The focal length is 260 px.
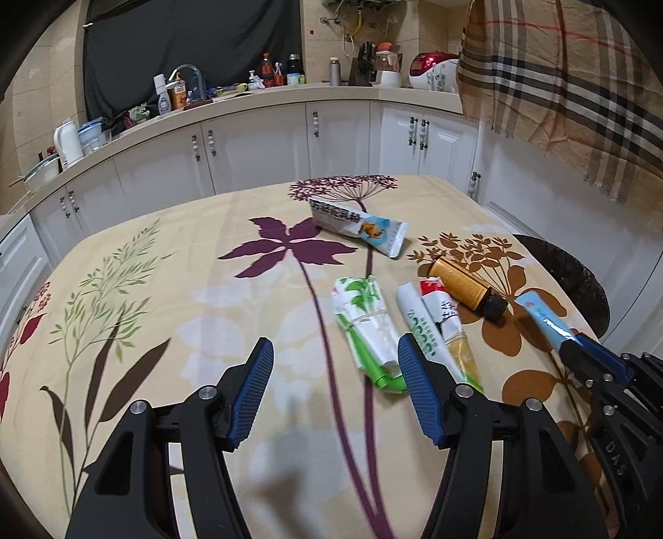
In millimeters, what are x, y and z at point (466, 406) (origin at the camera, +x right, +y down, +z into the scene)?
(42, 41, 66)

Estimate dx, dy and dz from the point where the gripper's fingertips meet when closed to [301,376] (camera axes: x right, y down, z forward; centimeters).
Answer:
(-2.1, 2.6, 2.0)

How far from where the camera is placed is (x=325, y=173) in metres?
1.116

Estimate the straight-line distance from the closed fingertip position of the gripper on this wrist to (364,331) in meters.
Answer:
0.024

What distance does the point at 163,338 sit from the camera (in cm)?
16.7

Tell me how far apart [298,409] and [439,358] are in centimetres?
8.9

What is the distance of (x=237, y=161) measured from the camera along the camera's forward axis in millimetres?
938

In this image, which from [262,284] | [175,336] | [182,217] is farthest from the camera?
[182,217]

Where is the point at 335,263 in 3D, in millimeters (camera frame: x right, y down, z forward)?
(1, -13, 229)

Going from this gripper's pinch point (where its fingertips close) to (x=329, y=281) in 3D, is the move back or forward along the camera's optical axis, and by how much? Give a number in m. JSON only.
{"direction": "forward", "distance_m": 0.082}

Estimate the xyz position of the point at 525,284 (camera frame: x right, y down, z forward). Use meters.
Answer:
(0.186, 0.006, 0.198)

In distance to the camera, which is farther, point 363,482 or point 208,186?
point 208,186

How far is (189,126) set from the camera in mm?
759

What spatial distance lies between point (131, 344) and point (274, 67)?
166.5cm

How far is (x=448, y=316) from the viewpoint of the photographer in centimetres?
15.1

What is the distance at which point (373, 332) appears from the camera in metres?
0.145

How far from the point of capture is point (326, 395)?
0.140m

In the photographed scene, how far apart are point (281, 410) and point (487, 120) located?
71.0cm

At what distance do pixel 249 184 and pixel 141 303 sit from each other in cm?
95.7

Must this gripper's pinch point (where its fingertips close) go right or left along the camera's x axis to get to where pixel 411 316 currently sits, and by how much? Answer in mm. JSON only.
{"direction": "right", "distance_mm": 53}

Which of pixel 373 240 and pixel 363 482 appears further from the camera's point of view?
pixel 373 240

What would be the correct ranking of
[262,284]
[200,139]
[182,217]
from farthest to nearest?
[200,139] > [182,217] > [262,284]

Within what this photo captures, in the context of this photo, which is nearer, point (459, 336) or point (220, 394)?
point (220, 394)

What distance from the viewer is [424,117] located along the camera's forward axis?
0.743 m

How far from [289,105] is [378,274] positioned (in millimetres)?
976

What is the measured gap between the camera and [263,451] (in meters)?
0.113

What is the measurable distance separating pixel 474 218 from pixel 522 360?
0.676 ft
